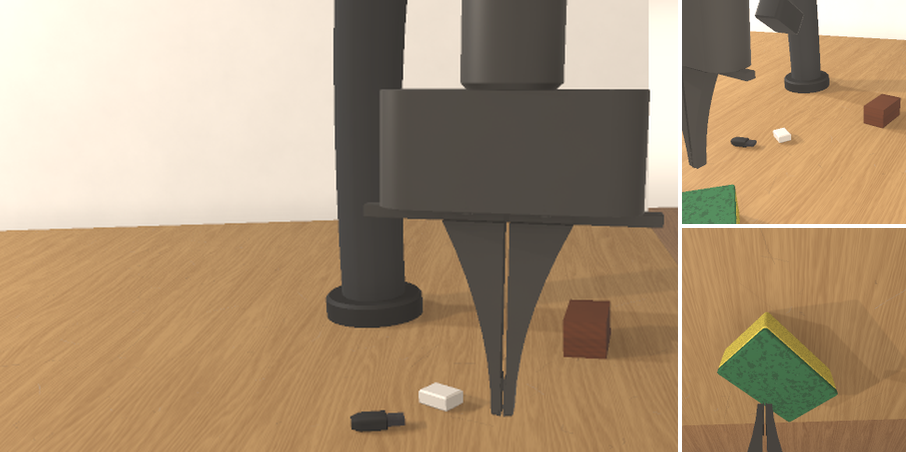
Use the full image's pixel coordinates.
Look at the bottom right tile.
Looking at this photo, what's the depth of pixel column 887, row 261, in metres? Round it. Format: JSON
=> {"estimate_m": 0.18}
From where this photo was taken, how far away is the sponge at pixel column 777, row 369, in metres? Round it. Format: JSON
=> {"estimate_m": 0.18}
What is the distance between the camera and pixel column 893, row 436, in metres? Round it. Format: JSON
=> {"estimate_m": 1.73}
Can you measure pixel column 887, row 261 to the sponge at pixel column 777, row 369, in metres? Round it. Format: JSON
=> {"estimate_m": 0.13}
Estimate the camera's range to pixel column 903, row 374. (Unit: metres) Round it. Format: JSON
=> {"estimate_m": 0.24}
Find the depth of pixel column 836, row 364. (Unit: metres) Round it. Format: JSON
=> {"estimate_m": 0.23}
For this image, is pixel column 788, row 376 less than 0.4 m away from the camera? Format: JSON
=> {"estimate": true}
